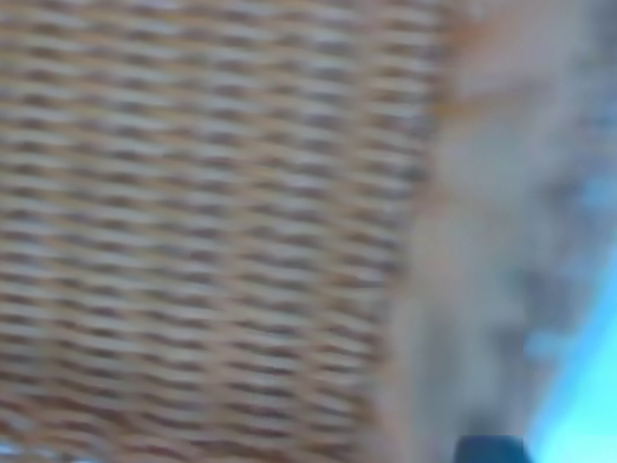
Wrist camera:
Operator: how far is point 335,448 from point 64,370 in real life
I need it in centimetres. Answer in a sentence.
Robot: They're about 7.4 centimeters apart.
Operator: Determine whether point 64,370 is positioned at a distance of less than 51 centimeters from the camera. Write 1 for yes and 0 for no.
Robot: 1
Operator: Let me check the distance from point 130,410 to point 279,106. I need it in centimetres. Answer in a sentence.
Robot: It's about 8.8 centimeters.
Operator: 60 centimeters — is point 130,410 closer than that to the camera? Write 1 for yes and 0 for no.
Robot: 1
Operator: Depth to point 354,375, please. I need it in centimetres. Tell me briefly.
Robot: About 25.4 centimeters from the camera.
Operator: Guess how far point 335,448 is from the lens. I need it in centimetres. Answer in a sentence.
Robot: It's roughly 25.8 centimeters from the lens.
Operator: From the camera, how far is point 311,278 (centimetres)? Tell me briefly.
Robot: Around 25.3 centimeters.
